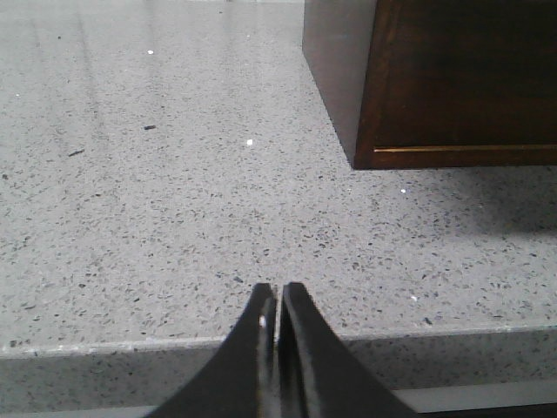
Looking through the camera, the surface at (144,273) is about 0.20 m away.
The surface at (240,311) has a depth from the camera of 0.18 m.
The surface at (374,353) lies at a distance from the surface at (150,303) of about 0.10 m.
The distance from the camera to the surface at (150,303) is 0.18 m.
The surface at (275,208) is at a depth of 0.24 m.
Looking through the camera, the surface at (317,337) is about 0.08 m away.
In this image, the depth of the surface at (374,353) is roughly 0.17 m.
